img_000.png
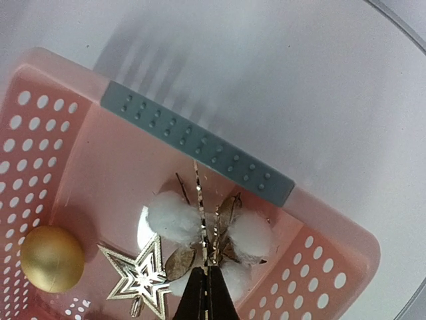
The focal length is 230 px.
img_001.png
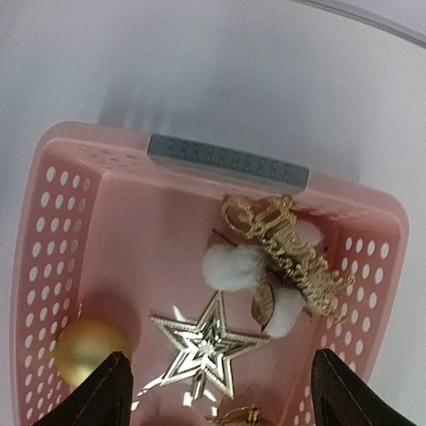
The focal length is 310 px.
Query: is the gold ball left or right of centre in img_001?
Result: left
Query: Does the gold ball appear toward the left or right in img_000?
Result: left
